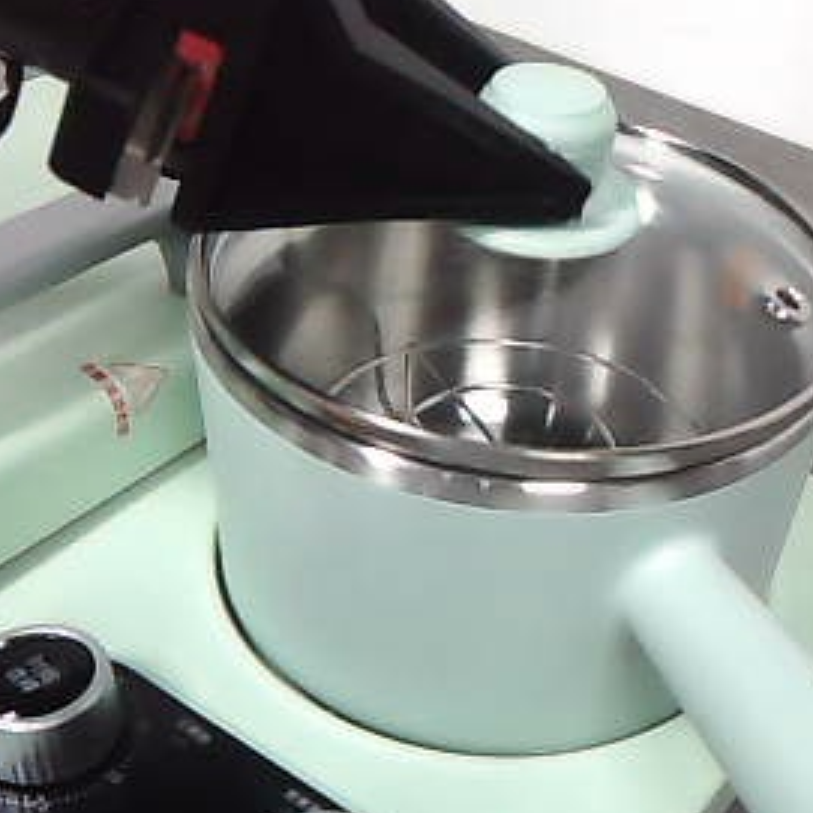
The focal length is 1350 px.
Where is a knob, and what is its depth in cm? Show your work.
Position in the image: (40, 706)
Opposite edges: (19, 632), (60, 782)
Size in pixels = sqrt((60 - 19)^2 + (782 - 632)^2) = 156 px
Real size: about 3.7 cm
Depth = focal length * real size / size in pixels = 1350 * 3.7 / 156 = 32.0 cm
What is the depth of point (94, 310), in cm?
37.7
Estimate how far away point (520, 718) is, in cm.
32.2
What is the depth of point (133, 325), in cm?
38.0
